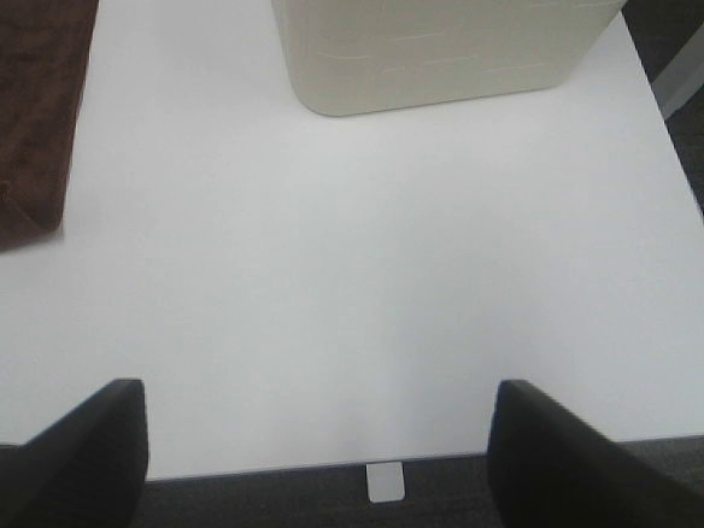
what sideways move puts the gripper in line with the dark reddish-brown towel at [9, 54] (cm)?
left: 21.1
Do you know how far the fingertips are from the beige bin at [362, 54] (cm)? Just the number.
28.5
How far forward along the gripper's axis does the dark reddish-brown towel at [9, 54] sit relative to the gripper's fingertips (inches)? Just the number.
14.1
